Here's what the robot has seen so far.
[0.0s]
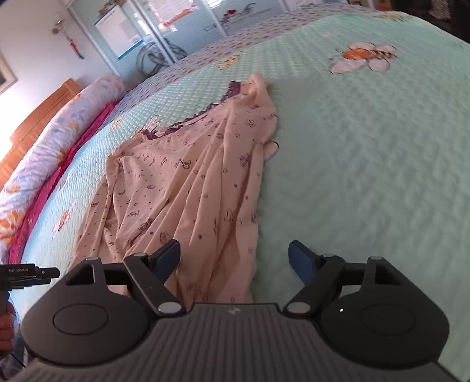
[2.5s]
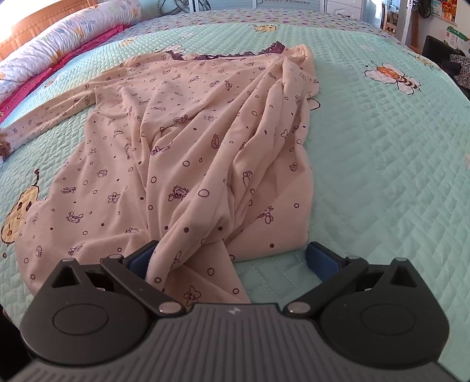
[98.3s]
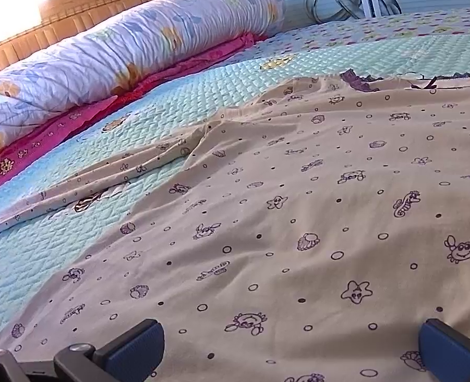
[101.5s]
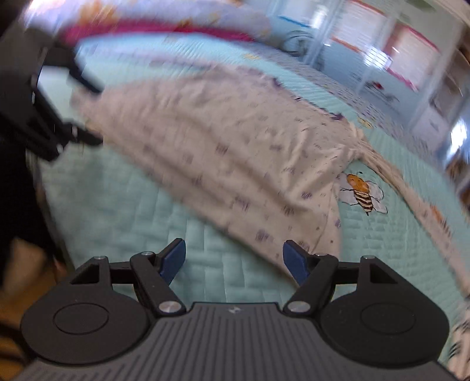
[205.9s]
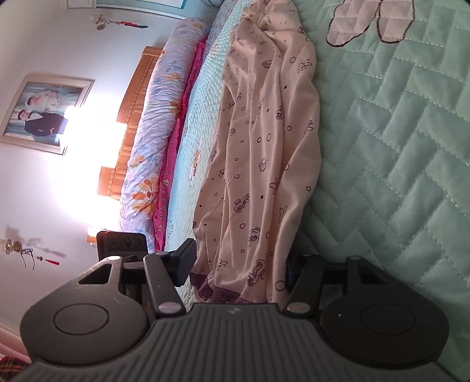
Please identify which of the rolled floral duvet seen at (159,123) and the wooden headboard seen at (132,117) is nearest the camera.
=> rolled floral duvet
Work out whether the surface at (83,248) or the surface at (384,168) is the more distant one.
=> surface at (83,248)
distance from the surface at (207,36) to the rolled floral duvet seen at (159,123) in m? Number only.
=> 0.855
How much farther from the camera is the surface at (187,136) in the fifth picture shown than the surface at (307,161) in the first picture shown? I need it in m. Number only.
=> 0.591
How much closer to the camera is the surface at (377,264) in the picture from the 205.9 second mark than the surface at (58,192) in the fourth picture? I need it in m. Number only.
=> 0.064
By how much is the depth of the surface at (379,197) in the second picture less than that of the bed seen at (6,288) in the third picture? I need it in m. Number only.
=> 0.136
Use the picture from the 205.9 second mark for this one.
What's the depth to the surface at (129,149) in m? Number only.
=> 1.367
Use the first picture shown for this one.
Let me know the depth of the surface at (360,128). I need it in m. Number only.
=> 0.207
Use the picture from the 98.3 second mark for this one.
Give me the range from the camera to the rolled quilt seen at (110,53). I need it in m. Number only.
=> 0.996
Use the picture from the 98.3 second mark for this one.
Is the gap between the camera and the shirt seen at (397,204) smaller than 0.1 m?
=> No
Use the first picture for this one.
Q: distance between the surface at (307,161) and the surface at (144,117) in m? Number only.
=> 0.602
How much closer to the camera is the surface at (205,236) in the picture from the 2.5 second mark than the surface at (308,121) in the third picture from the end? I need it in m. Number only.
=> 0.250
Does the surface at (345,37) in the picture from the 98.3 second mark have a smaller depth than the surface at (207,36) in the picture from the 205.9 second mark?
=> Yes
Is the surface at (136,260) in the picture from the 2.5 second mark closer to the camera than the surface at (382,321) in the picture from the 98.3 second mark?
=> Yes
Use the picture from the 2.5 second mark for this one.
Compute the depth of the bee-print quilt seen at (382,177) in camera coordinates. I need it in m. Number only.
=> 0.173
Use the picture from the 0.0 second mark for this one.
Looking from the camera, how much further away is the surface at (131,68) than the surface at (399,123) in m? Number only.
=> 1.832
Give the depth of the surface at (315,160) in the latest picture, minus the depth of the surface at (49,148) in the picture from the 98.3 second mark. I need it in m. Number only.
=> -0.725
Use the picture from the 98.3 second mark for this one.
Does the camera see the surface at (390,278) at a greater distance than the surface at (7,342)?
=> No
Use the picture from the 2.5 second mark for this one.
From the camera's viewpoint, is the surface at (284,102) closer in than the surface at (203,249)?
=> No
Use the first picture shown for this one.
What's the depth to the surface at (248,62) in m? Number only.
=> 0.523
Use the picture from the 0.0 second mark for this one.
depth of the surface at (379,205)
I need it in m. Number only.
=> 0.148
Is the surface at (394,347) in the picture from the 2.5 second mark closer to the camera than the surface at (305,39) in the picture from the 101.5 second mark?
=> Yes
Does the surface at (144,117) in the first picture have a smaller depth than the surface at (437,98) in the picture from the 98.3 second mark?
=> No
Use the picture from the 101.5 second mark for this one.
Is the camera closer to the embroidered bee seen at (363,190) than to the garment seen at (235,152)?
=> No
